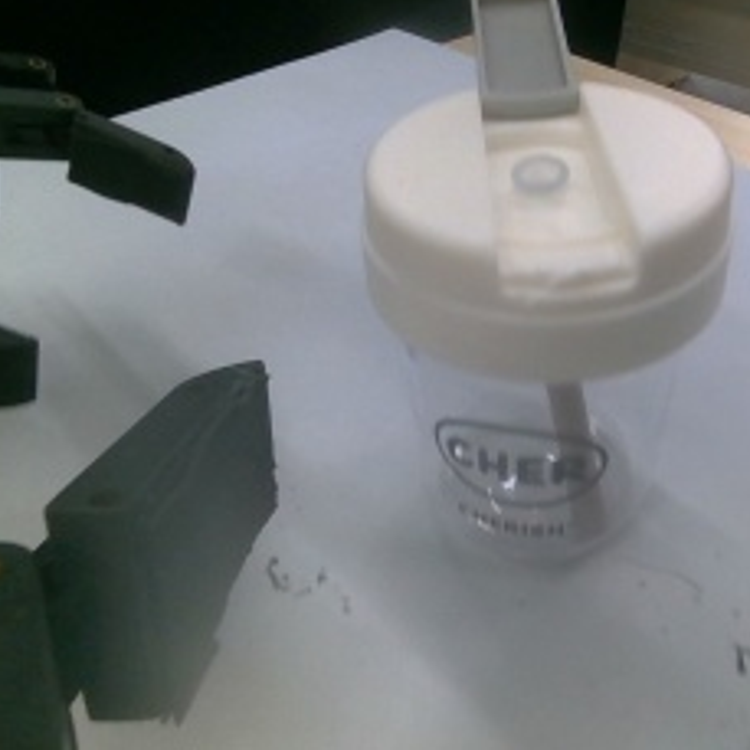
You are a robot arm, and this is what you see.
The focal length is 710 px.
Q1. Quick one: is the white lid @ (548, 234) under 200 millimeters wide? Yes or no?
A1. Yes.

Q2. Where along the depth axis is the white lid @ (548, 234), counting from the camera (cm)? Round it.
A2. ~13 centimeters.

